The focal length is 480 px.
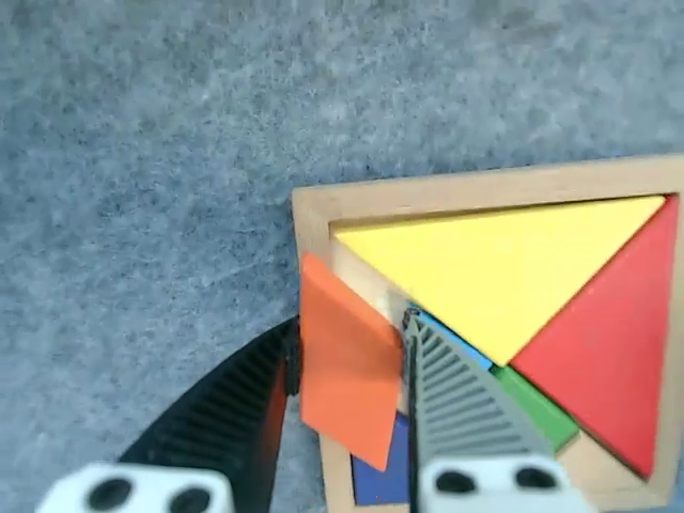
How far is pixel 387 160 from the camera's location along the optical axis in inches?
5.76

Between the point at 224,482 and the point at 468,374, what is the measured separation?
0.054m

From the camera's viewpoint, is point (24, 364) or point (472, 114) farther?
point (24, 364)

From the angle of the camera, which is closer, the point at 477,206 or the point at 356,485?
the point at 477,206

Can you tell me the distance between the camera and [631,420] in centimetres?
15.8

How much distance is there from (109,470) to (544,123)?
0.455 feet

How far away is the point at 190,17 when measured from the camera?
136mm

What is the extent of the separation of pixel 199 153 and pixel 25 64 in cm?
5.4

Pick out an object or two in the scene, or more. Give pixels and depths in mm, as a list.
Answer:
- tray (311,208): 140 mm

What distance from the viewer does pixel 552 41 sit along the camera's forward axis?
138 mm

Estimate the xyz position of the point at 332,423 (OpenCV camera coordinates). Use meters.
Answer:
(-0.002, 0.049, 0.142)

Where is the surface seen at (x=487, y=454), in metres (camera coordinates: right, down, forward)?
(0.024, 0.033, 0.080)

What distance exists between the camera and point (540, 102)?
14.2 cm

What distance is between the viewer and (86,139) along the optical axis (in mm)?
144

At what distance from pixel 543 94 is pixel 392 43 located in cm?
4.7

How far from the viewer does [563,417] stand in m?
0.157

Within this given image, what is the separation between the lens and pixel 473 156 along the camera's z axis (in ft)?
0.479
